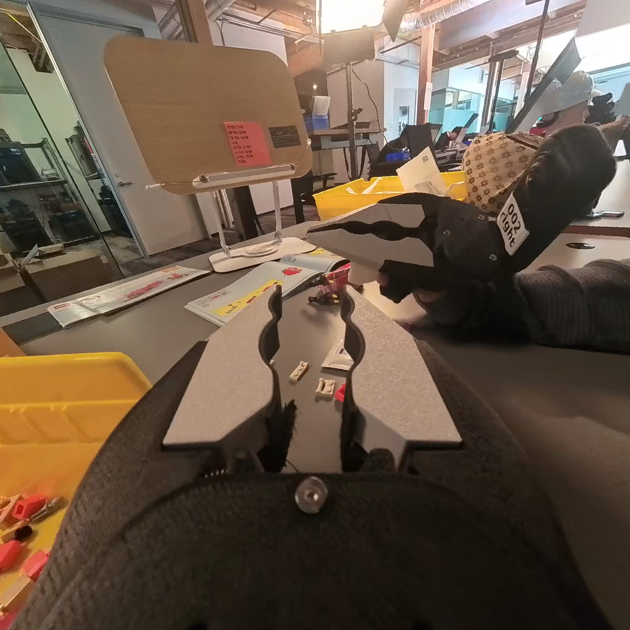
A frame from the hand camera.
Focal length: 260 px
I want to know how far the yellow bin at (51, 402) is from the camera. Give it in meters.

0.132 meters

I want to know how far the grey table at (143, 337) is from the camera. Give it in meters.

0.336 meters

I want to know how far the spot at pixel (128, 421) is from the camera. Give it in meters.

0.067 meters

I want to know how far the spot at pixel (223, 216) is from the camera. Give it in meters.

4.646 meters

